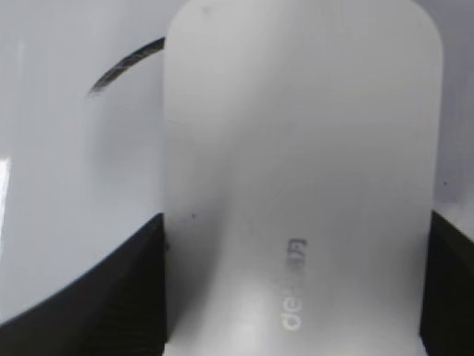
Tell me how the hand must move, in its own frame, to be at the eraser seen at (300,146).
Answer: 0.1 inches to the right, 1.2 inches up, 0.3 inches back
